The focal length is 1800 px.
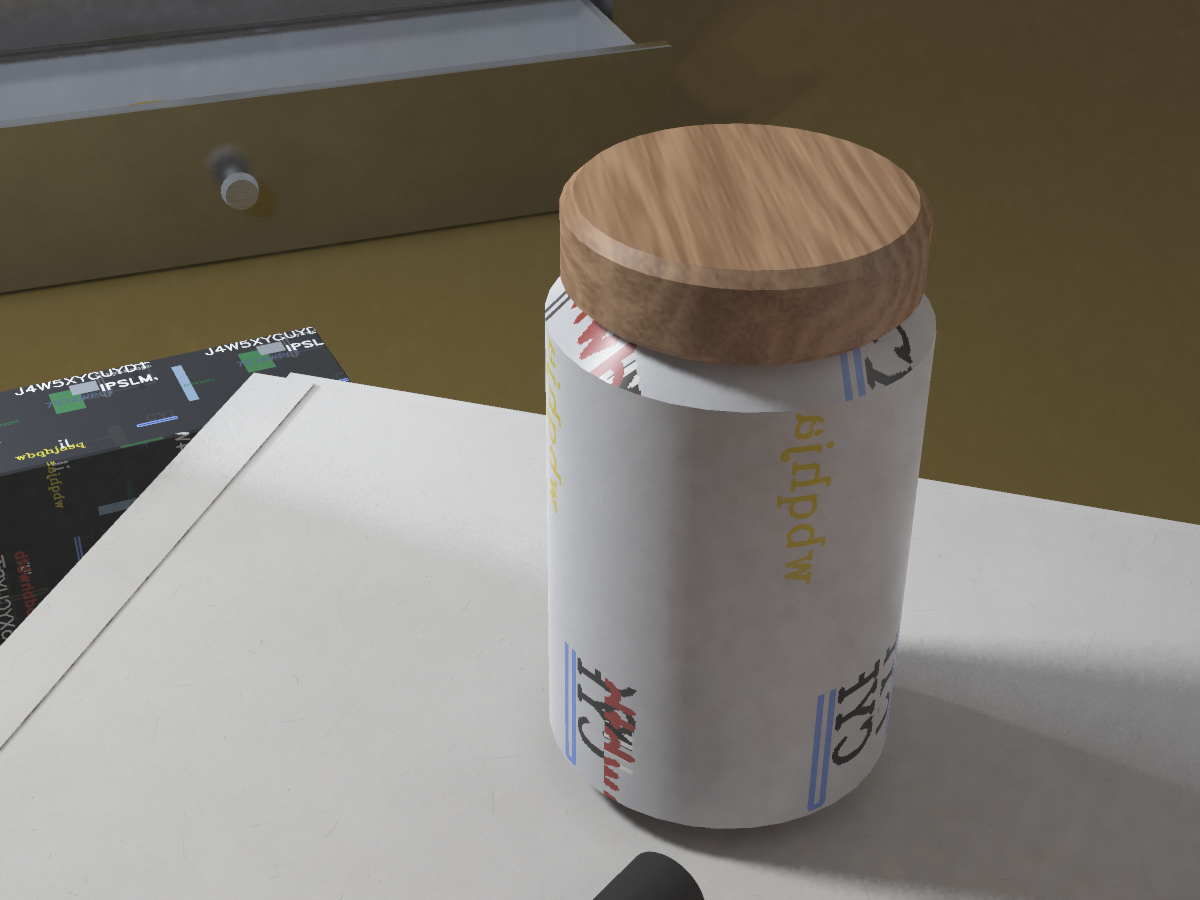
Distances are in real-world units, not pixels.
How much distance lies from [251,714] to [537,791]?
0.056m

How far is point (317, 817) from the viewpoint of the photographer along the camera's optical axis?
0.306 meters

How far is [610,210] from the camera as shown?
0.261 meters

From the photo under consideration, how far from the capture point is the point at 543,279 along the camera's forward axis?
4.477 feet

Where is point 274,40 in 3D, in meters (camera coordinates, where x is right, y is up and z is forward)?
(-0.271, 0.341, 1.503)

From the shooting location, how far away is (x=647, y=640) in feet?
0.916

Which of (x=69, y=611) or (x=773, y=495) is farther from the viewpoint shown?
(x=69, y=611)

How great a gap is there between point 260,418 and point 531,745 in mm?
127

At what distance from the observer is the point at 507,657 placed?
1.122 ft

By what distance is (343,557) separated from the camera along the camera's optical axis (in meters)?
0.369

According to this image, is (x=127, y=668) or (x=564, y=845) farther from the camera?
(x=127, y=668)

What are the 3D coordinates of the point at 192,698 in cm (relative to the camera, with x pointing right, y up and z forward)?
(-7.5, -4.6, 33.2)

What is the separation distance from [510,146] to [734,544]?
1172 millimetres

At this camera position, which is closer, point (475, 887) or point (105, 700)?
point (475, 887)

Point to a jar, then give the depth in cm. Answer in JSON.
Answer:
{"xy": [732, 466], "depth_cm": 25.8}

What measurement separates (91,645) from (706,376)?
0.152 m

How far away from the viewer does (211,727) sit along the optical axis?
325mm

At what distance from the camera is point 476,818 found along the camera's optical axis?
30.6 centimetres
